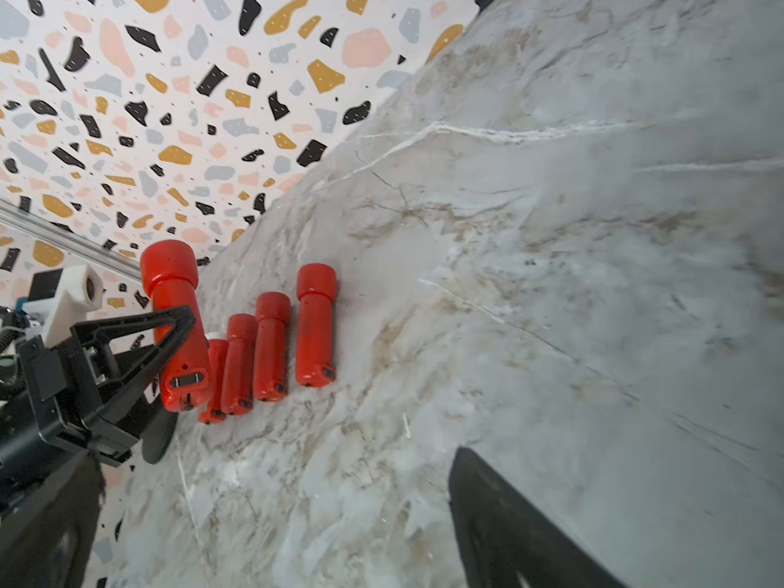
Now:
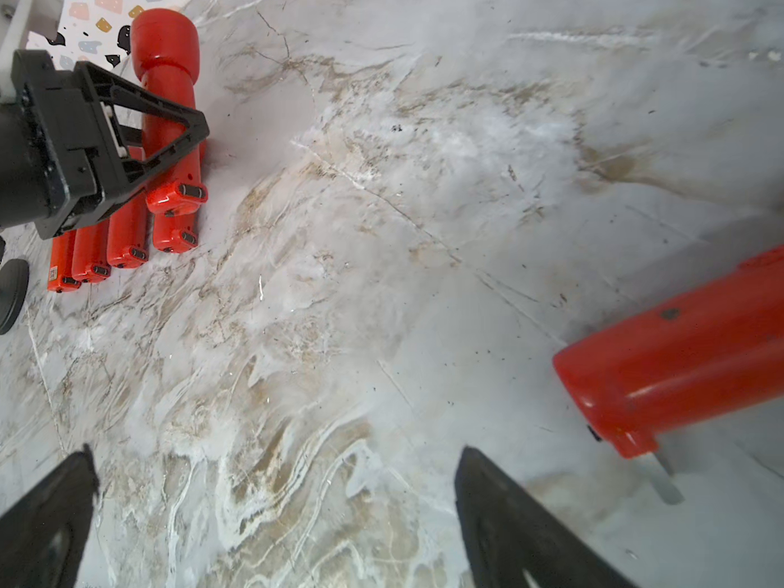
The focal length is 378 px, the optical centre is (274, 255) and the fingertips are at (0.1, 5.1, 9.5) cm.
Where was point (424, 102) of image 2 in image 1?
[555, 236]
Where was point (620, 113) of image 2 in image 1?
out of view
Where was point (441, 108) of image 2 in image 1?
[575, 241]
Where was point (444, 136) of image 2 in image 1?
[585, 267]
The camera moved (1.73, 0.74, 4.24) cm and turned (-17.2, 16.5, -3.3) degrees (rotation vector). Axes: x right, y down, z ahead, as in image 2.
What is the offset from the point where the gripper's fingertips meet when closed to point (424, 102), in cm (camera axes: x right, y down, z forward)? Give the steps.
Match in image 1: (555, 236)
Lens distortion: small, but non-square pixels can throw off triangulation
Depth: about 24.9 cm
Right of the camera: about 9.9 cm
Down from the camera: about -9.4 cm
From the fingertips = (right, down, depth) - fingertips = (9.9, -9.4, 24.9) - (0.1, 5.1, 9.5) = (9.8, -14.5, 15.4) cm
Is that point where the fingertips would close? no
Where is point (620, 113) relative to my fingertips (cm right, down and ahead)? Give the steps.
Match in image 1: out of view, so can't triangulate
Depth: about 18.2 cm
Right of the camera: about 16.8 cm
Down from the camera: about -6.4 cm
From the fingertips = (right, down, depth) - fingertips = (16.8, -6.4, 18.2) - (0.1, 5.1, 9.5) = (16.7, -11.5, 8.7) cm
Is that point where the fingertips would close? no
